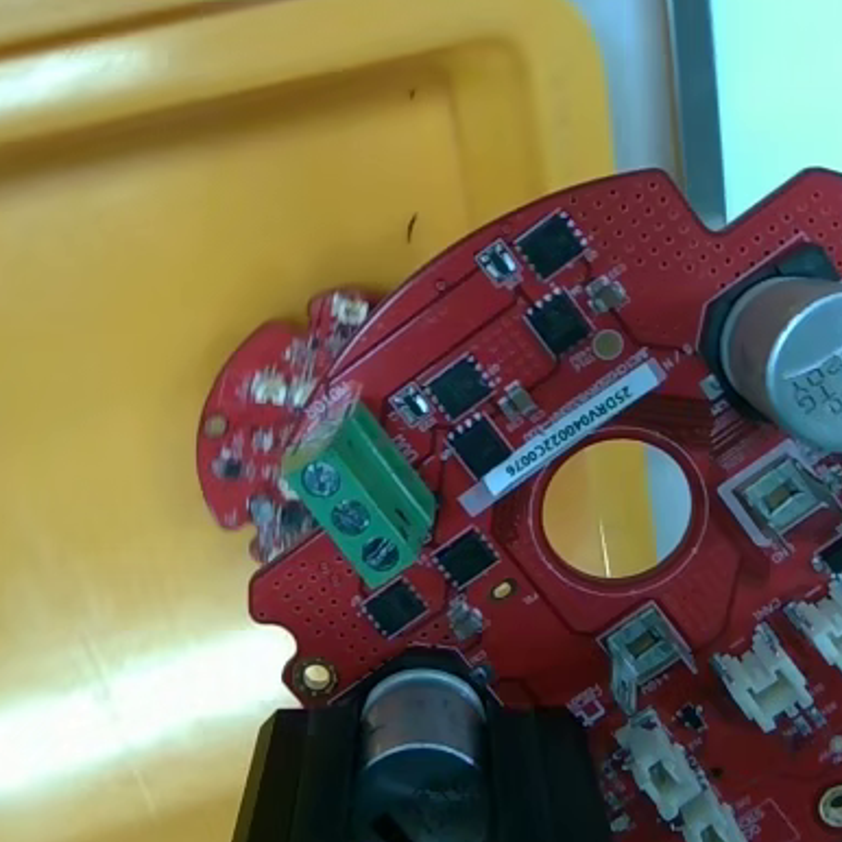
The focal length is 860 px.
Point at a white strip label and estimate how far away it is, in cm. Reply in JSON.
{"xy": [587, 417], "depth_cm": 10.6}
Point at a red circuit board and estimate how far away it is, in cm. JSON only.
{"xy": [664, 271], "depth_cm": 10.5}
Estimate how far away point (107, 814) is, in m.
0.29
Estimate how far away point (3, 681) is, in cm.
26.8
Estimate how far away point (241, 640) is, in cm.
28.1
